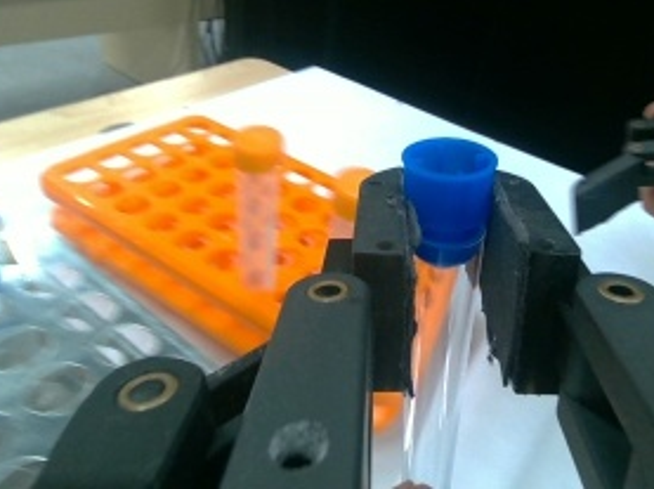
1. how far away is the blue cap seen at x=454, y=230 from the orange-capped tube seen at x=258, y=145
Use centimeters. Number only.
12.0
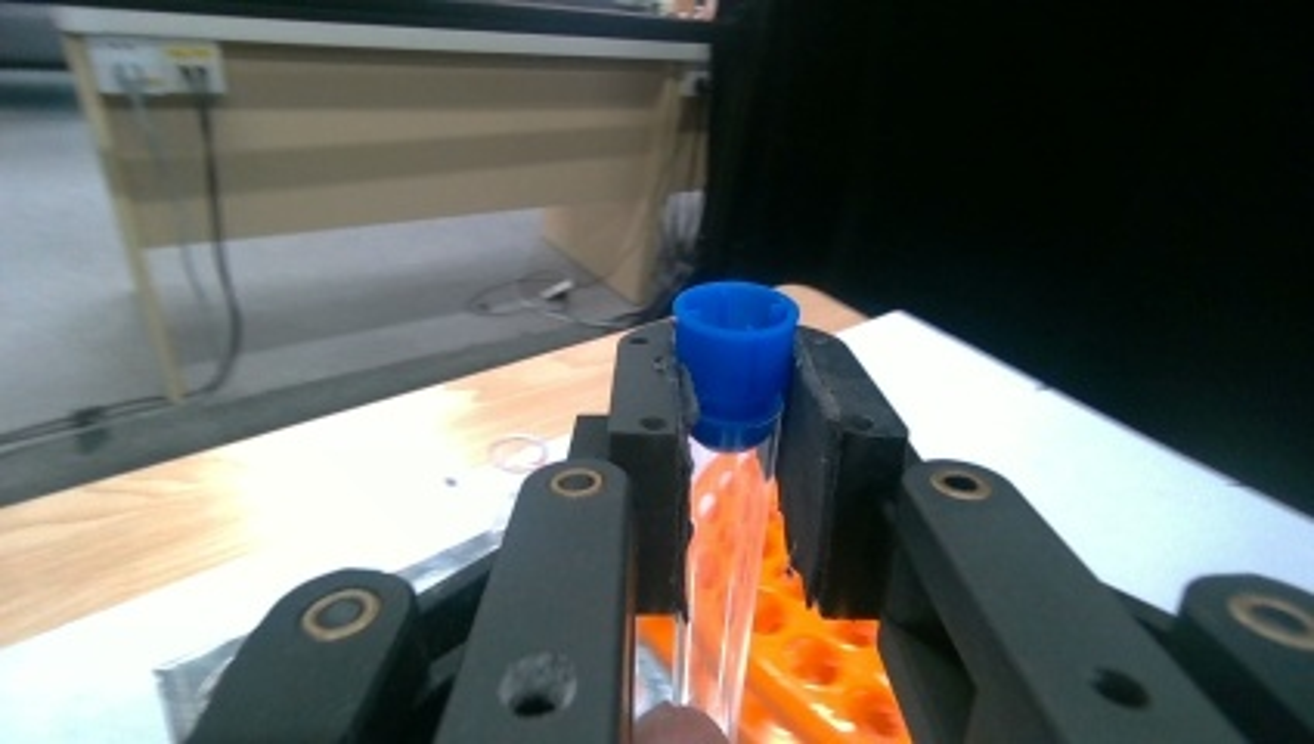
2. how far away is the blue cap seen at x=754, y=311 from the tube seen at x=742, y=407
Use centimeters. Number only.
2.1
